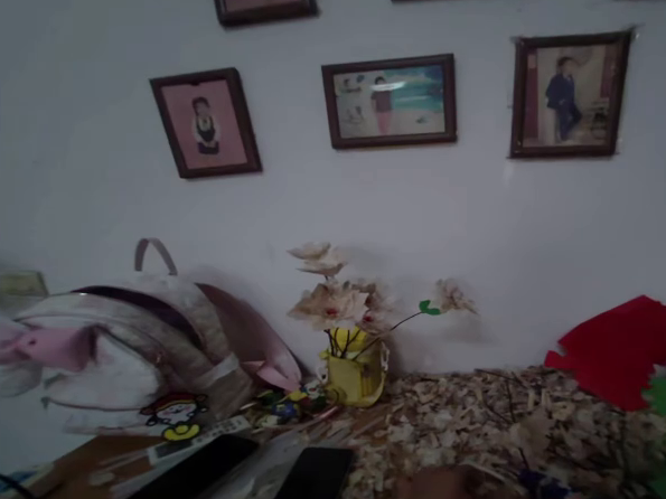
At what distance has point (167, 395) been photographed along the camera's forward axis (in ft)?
1.733

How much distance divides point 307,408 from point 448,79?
27.86 inches

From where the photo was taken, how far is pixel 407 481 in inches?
14.01

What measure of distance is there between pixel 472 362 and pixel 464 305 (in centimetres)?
26.0

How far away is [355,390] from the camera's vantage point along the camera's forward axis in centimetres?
56.8

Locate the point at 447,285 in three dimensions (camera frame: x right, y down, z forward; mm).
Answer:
(161, 69, 472)

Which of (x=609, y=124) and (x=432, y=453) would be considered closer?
(x=432, y=453)

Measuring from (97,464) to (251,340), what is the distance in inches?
11.27

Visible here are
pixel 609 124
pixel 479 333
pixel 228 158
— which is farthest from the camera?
pixel 228 158

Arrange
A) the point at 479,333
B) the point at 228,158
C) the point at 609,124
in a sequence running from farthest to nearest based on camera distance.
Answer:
the point at 228,158 → the point at 479,333 → the point at 609,124

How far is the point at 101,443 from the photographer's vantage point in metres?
0.570

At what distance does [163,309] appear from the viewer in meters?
0.642

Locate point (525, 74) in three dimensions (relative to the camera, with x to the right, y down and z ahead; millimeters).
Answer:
(278, -336, 494)

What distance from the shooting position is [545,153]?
496 mm

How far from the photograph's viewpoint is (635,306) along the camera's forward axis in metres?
0.464

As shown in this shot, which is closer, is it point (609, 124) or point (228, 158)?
point (609, 124)

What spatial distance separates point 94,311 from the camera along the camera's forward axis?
1.746ft

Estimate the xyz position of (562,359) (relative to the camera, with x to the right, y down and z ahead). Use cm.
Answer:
(37.9, 24.7, 49.0)

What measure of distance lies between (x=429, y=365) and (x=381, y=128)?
1.859 ft

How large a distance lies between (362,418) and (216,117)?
27.63 inches

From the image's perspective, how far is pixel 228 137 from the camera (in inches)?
27.21

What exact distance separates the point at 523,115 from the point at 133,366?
27.30 inches
